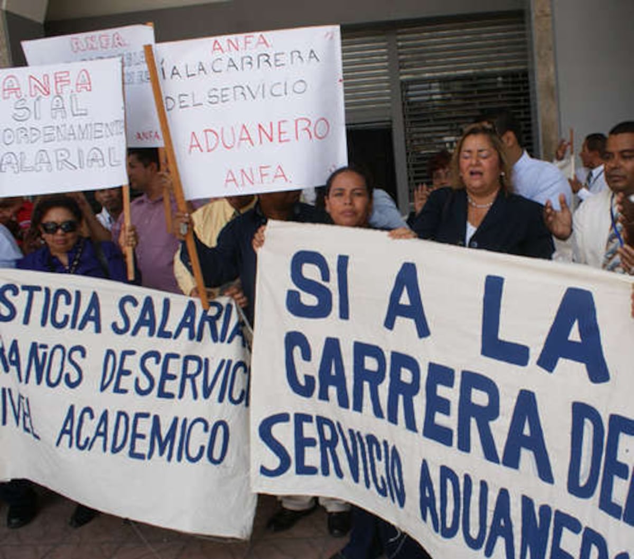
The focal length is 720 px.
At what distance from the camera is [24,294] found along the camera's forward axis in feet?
11.8

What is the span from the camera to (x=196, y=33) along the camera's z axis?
8633 mm

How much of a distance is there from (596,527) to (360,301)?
113 centimetres

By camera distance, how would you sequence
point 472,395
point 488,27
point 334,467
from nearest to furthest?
point 472,395 → point 334,467 → point 488,27

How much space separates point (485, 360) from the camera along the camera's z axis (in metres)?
2.45

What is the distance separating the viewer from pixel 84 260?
3.67 meters

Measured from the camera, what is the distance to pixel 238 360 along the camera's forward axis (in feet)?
10.9

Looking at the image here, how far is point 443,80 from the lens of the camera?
8914 millimetres

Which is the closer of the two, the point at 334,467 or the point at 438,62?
the point at 334,467

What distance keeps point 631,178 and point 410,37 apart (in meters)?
6.41

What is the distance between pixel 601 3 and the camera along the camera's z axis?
788cm

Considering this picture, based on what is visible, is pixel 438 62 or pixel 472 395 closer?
pixel 472 395

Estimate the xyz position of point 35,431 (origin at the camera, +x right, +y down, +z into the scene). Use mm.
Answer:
(-1420, 767, 3646)

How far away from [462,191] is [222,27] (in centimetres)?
628

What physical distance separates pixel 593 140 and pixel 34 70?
4.85 metres

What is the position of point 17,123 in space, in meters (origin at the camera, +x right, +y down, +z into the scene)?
(-1.45, -0.75, 3.50)

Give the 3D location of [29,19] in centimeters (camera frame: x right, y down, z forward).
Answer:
(-337, -304, 847)

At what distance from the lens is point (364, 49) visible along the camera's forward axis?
888cm

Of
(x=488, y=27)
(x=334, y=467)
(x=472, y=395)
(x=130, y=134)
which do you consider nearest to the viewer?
(x=472, y=395)

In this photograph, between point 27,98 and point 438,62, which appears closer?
point 27,98

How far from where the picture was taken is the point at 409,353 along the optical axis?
267cm

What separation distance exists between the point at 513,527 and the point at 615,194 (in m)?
1.42

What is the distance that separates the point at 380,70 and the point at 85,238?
6.03m
